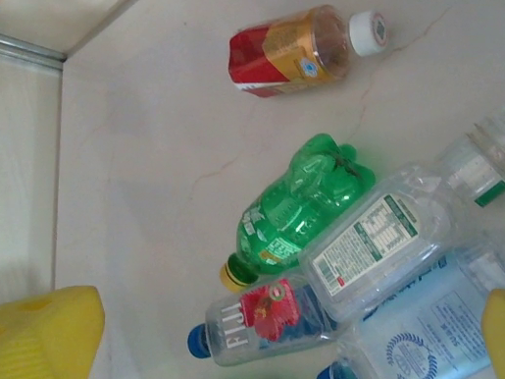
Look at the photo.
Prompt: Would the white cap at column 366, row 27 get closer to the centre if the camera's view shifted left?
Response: no

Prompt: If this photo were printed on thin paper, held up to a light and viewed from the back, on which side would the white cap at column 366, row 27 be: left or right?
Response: left

